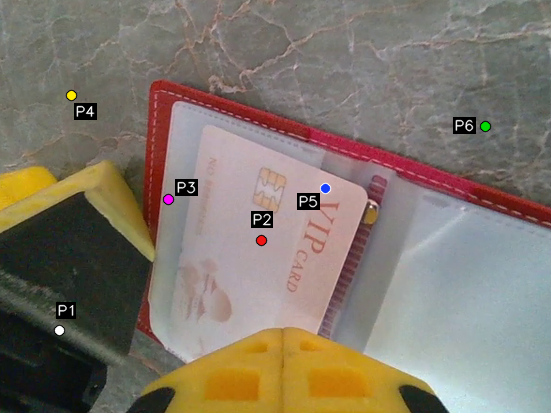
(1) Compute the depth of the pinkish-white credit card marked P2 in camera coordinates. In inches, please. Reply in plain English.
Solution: About 4.4in from the camera.
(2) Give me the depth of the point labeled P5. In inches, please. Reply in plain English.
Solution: Somewhere near 3.8in.
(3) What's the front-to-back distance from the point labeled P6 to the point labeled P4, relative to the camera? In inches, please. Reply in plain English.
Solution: It's 2.9in deeper.
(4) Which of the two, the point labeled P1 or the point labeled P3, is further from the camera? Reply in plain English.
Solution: The point labeled P3, I'd say.
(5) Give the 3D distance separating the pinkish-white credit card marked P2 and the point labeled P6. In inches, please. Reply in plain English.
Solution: Somewhere around 2.6in.
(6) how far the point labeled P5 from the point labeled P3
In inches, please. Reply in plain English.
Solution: It comes to 2.4in.
